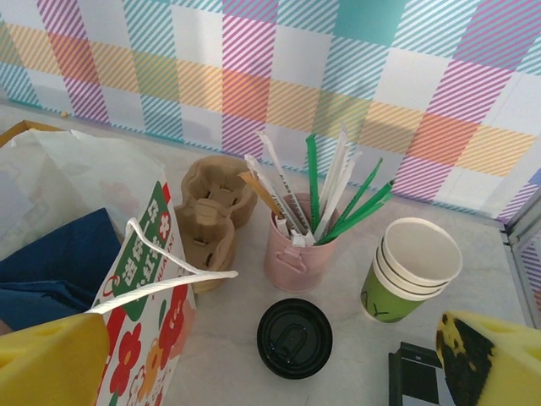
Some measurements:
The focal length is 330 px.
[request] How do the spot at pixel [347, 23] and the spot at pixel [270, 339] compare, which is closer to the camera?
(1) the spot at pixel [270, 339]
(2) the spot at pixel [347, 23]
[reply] (1) the spot at pixel [270, 339]
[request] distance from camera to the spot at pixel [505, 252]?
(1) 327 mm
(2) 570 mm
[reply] (2) 570 mm
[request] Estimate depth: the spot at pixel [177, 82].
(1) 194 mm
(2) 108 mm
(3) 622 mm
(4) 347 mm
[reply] (3) 622 mm
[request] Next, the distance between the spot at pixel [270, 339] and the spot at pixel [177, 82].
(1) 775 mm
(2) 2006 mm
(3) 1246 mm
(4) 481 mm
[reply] (4) 481 mm
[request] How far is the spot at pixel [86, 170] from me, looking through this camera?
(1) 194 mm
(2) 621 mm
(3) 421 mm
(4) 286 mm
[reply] (4) 286 mm
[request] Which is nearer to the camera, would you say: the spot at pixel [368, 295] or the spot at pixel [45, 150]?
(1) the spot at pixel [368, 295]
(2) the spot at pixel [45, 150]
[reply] (2) the spot at pixel [45, 150]
